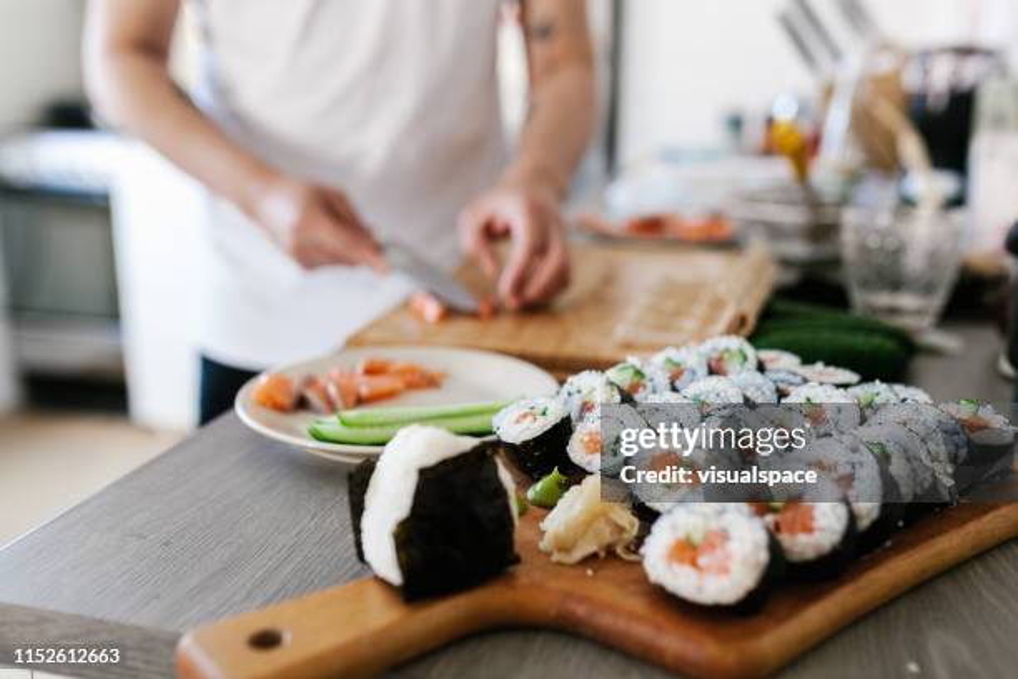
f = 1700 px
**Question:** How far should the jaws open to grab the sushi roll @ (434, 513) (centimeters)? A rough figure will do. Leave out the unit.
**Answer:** 8

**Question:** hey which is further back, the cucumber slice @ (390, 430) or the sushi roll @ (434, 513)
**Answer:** cucumber slice

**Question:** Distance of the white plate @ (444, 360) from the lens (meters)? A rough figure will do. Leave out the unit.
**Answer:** 1.09

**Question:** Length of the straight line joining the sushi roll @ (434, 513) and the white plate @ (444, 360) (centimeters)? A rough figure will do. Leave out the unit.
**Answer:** 32

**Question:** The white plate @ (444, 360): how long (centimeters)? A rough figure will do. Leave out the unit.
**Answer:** 19

